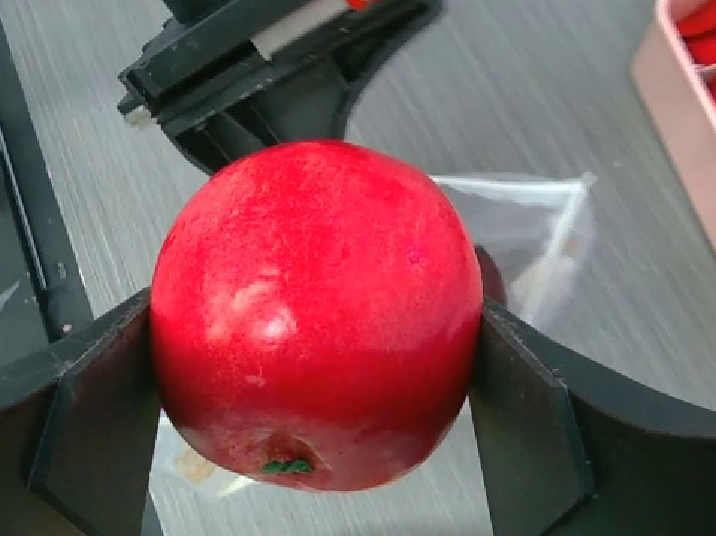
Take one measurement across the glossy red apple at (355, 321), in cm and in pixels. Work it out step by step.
Real size ≈ 6.8 cm
Edge pixels: (153, 284), (475, 344)
Apparent size = √((475 - 153)² + (344 - 284)²) = 328 px
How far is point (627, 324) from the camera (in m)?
0.430
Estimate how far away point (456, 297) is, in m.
0.115
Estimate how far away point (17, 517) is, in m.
0.071
